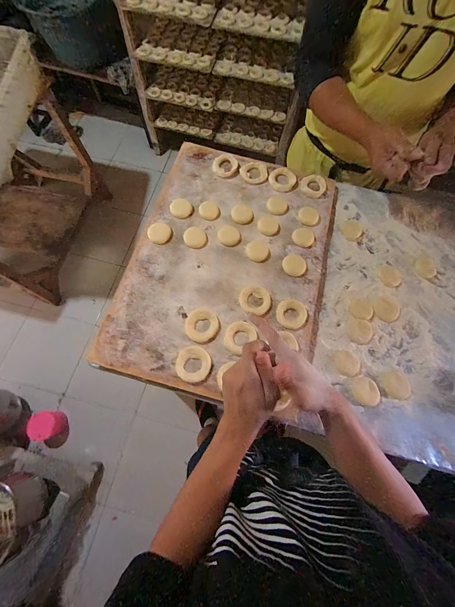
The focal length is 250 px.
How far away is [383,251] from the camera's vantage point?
631mm

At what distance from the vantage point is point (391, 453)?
1.559 ft

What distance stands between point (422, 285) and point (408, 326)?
112 mm

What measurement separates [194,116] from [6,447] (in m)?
2.131

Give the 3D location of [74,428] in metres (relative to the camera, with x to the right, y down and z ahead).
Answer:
(-0.828, 0.673, 1.347)

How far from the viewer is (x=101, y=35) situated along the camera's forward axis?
4.720ft

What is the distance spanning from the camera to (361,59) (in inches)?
21.32

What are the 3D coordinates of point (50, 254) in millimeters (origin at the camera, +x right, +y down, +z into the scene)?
(-1052, -292, 1487)

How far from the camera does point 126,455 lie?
1.300 metres

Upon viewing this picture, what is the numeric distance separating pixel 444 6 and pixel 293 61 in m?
0.971

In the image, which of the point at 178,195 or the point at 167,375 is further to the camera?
the point at 178,195

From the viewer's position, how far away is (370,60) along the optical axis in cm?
53.2

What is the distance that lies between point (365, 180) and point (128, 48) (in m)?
1.464

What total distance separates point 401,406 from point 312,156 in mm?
718

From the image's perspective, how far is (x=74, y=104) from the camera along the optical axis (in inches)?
72.71

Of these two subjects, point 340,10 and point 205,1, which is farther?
point 205,1

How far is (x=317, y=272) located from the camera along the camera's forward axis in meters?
0.582

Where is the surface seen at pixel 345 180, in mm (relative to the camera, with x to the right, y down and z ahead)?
(365, -381, 772)

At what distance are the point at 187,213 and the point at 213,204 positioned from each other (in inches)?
2.68

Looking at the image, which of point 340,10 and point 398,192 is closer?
point 398,192

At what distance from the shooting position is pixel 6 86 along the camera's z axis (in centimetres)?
85.1

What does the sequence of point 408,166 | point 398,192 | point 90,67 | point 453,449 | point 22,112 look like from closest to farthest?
point 453,449 < point 408,166 < point 398,192 < point 22,112 < point 90,67

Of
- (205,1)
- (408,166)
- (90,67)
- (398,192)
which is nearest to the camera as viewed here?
(408,166)
